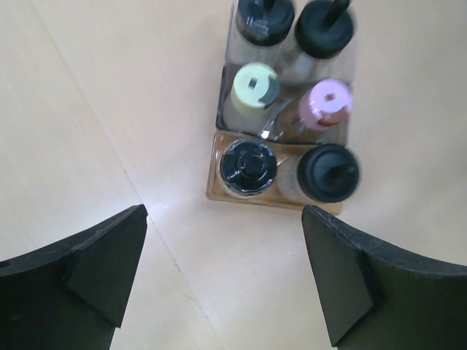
Relative to the gripper, the amber-tinted tray at pixel 271,197 is on the right.
Judging by eye, the black-capped spout bottle at pixel 261,23 is 29 centimetres from the camera.
Centering the tool tip on the black-capped spout bottle at pixel 261,23 calls for a sideways translation of 3 centimetres to the right.
For the fingertips to be even with the amber-tinted tray at pixel 271,197, the arm must advance 13 centimetres.
